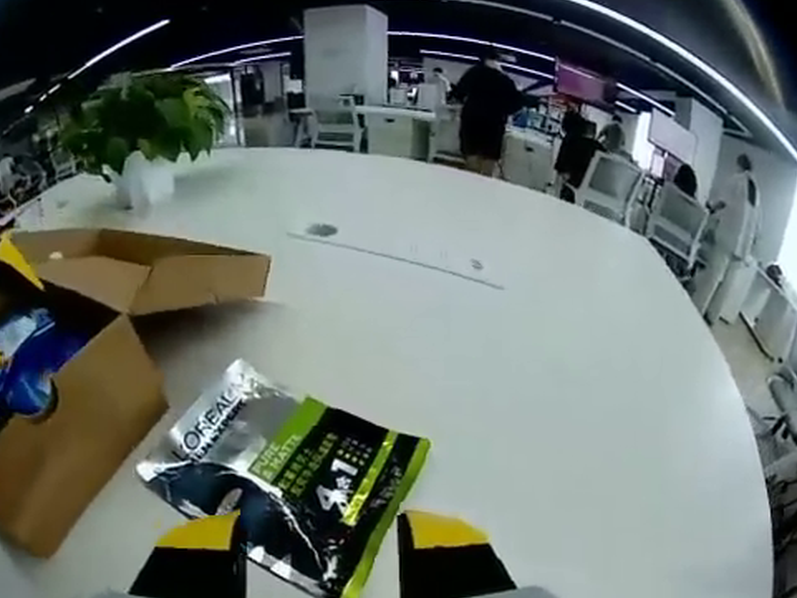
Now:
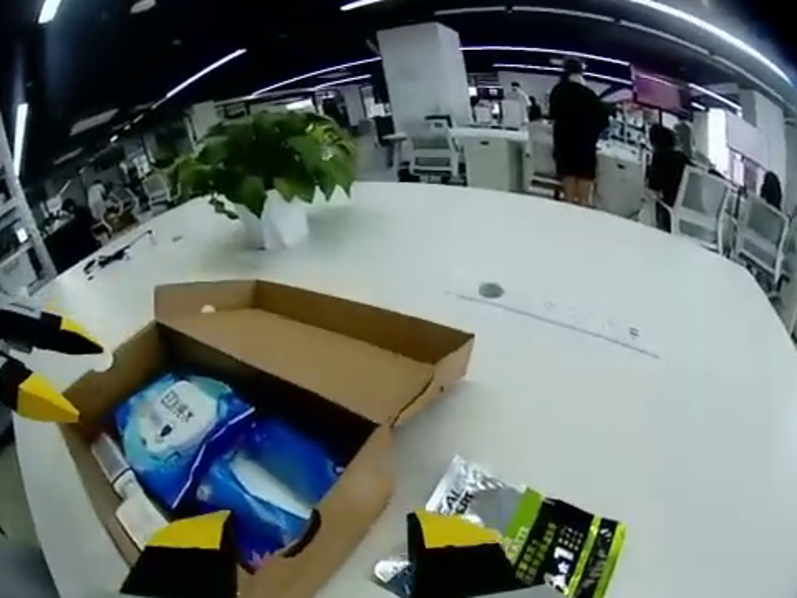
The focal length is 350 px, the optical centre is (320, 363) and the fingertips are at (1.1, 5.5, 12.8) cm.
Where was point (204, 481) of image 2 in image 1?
[12, 387]
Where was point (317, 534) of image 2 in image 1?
[57, 408]
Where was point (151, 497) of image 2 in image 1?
out of view
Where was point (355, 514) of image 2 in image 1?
[112, 406]
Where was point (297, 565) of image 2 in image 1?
[48, 441]
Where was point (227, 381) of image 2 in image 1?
[49, 308]
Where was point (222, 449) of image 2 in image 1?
[30, 360]
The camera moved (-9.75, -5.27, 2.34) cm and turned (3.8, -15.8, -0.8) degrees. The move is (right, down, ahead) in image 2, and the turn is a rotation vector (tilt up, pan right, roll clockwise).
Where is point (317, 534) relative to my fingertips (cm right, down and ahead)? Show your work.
Same point in image 1: (57, 408)
Lens distortion: too large to triangulate
Depth by eye ≈ 16.2 cm
Right of the camera ≈ -0.2 cm
Down from the camera ≈ 8.6 cm
Offset = (right, down, depth) − fingertips = (-0.2, 8.6, 16.2) − (1.1, 5.5, 12.8) = (-1.3, 3.1, 3.4) cm
Would closing now pinch that exact spot? no
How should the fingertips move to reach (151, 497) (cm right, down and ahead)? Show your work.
Same point in image 1: out of view, so can't triangulate
Depth by eye ≈ 24.1 cm
Right of the camera ≈ -13.5 cm
Down from the camera ≈ 10.7 cm
Offset = (right, down, depth) − fingertips = (-13.5, 10.7, 24.1) − (1.1, 5.5, 12.8) = (-14.6, 5.2, 11.3) cm
Would closing now pinch that exact spot? no
